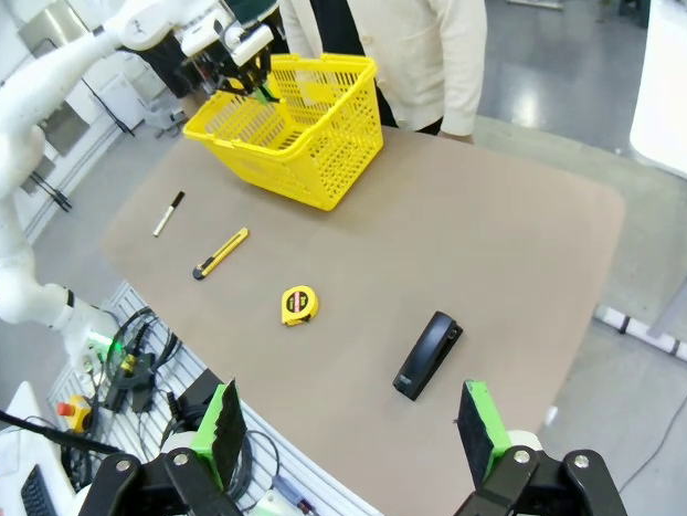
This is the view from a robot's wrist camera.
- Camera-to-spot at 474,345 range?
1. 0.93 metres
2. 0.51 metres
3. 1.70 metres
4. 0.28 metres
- 2
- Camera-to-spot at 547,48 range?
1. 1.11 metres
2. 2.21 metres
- 2
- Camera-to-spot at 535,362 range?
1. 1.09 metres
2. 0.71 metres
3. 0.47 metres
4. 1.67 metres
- 3
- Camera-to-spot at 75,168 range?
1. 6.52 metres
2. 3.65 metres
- 2
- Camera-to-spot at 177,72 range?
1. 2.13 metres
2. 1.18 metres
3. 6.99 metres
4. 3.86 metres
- 1
